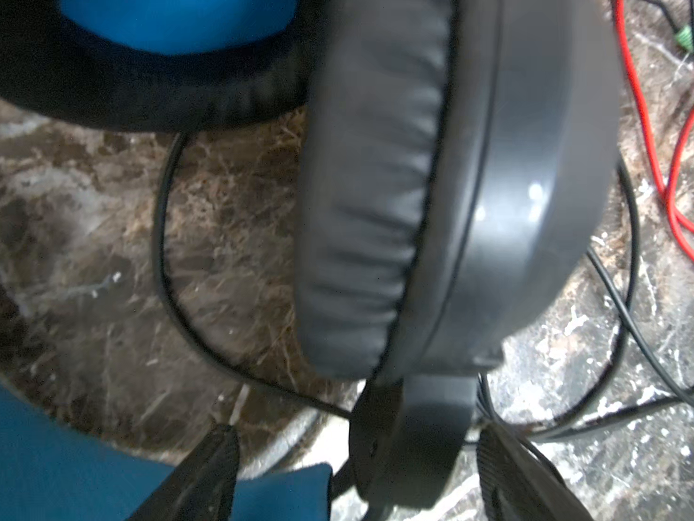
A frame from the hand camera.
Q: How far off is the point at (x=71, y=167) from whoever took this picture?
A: 4.6 in
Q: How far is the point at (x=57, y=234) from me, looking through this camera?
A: 4.6 in
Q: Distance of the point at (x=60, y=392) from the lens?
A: 4.6 in
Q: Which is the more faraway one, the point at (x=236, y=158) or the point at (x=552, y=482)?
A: the point at (x=236, y=158)
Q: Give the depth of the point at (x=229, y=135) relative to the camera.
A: 5.0 in
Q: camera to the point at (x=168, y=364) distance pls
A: 4.9 in
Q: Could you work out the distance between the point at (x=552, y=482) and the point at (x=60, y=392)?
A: 6.1 in
